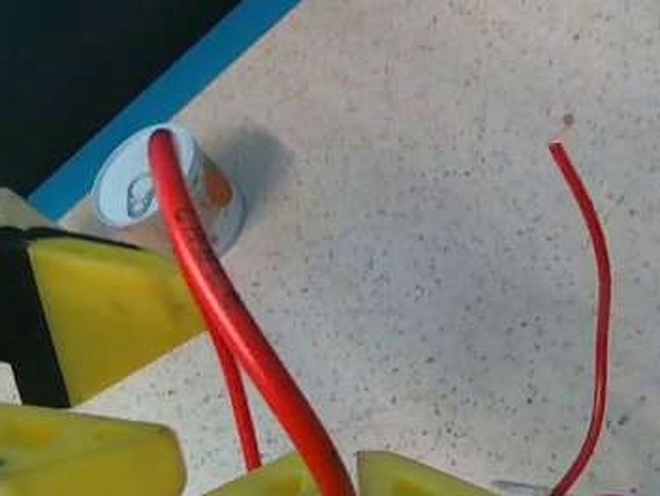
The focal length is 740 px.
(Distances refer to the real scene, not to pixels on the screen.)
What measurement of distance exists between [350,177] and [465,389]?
0.159 m

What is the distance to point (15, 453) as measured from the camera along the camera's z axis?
0.132m

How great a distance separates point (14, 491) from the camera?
12.4 centimetres

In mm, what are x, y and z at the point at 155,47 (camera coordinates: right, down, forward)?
(-146, -167, 610)

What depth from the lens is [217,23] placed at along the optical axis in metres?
0.627

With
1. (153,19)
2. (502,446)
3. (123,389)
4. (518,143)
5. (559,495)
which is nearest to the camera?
(559,495)

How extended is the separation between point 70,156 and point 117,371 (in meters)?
0.421

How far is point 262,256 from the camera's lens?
45.6 centimetres

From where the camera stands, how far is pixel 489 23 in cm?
47.1

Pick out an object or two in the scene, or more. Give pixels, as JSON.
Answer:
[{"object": "red cable", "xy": [228, 305]}]

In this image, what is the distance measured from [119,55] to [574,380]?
0.443 meters

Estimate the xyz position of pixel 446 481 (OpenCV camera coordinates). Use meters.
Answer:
(0.013, 0.025, 0.081)

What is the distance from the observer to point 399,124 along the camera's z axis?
46.1 centimetres

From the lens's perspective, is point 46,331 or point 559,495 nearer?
point 46,331

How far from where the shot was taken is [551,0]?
1.499 ft

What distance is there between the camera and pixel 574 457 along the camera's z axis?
0.317 metres

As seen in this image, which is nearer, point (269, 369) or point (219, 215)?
point (269, 369)

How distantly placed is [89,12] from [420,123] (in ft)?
0.938
